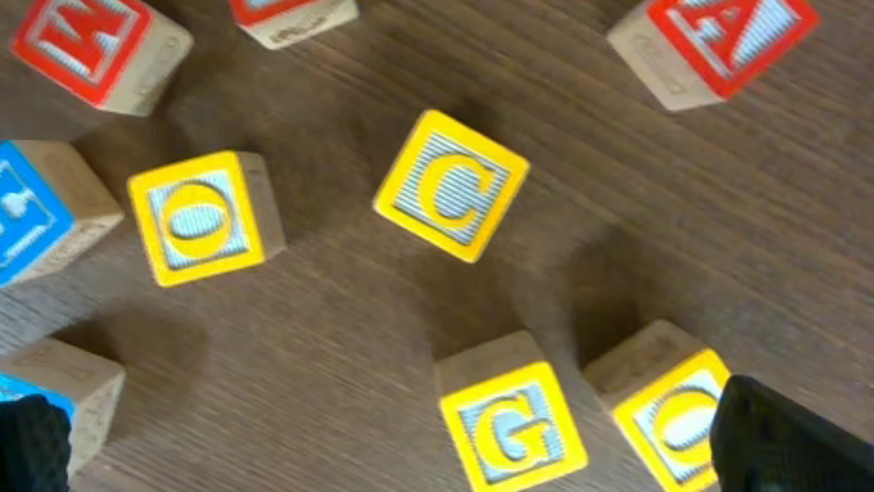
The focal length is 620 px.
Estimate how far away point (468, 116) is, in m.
0.18
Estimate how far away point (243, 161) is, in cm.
16.3
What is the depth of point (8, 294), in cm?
19.8
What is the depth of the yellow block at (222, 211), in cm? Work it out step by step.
Actual size ≈ 3.8 cm
Edges: (140, 234), (274, 198)
Size in the image = √((274 − 140)² + (234 − 198)²) = 139 px
Distance = focal length × actual size ÷ size in the image = 620 × 3.8 ÷ 139 = 16.9 cm
